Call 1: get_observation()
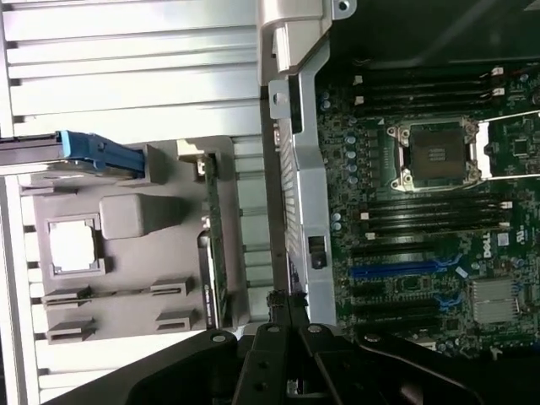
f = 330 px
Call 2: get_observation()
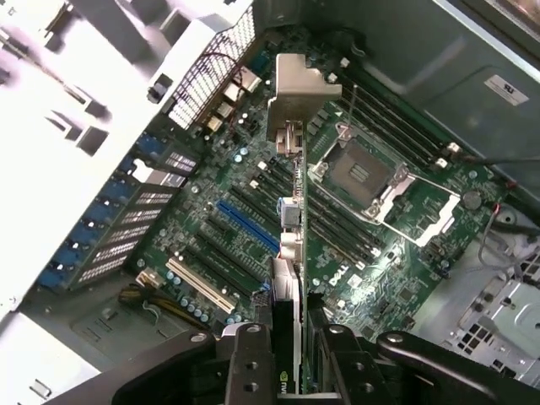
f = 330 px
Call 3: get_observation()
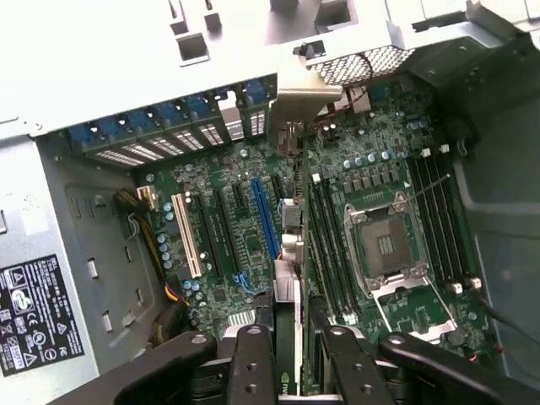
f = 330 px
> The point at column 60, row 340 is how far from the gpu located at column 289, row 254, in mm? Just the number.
157
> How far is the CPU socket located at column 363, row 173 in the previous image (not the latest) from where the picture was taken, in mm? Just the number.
355
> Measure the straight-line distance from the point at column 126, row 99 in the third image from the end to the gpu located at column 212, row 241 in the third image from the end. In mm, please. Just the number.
195
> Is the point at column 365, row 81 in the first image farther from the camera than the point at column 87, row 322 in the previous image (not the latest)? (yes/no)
Yes
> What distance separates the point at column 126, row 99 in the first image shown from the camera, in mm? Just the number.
357
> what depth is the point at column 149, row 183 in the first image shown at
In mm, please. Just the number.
326
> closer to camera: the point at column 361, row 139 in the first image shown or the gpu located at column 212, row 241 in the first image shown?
gpu located at column 212, row 241 in the first image shown
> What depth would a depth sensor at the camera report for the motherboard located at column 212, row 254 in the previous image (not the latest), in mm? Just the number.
360
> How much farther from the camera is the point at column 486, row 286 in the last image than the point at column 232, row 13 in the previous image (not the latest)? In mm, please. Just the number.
124
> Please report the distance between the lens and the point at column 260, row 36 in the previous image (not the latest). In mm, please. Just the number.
323
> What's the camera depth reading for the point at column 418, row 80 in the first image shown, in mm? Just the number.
344
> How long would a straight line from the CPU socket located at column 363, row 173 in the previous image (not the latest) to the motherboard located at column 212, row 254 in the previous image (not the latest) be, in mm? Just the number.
184
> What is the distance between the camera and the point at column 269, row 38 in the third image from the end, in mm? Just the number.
214
